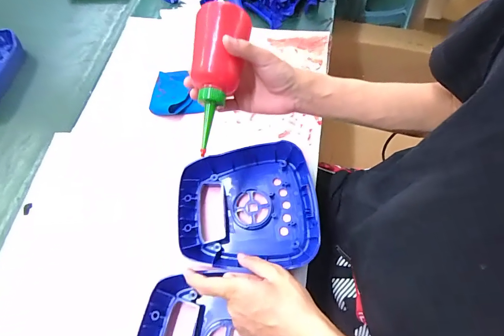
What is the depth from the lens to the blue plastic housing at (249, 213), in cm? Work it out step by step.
Edges: (178, 205), (318, 205)
True size across the line of sight: about 19.1 cm
Size in pixels = 318 - 178 = 140 px
Focal length: about 310 px
Distance from the camera = focal length * true size / size in pixels = 310 * 19.1 / 140 = 42.3 cm
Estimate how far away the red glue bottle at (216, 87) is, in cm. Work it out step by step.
Edges: (222, 0), (202, 157)
True size across the line of sight: about 17.7 cm
Size in pixels = sqrt((222 - 202)^2 + (157 - 0)^2) = 158 px
Distance from the camera = focal length * true size / size in pixels = 310 * 17.7 / 158 = 34.7 cm
